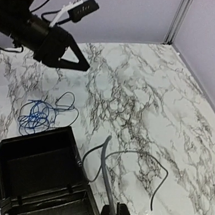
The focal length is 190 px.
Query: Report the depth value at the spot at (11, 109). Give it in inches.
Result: roughly 18.1 inches
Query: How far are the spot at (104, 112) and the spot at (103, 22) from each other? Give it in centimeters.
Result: roughly 39.0 centimeters
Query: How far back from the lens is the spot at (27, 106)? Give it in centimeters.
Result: roughly 47.2 centimeters
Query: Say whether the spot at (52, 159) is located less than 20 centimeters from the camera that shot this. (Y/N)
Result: N
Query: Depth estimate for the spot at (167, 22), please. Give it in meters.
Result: roughly 0.754 meters
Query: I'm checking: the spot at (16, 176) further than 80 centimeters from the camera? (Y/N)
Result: N
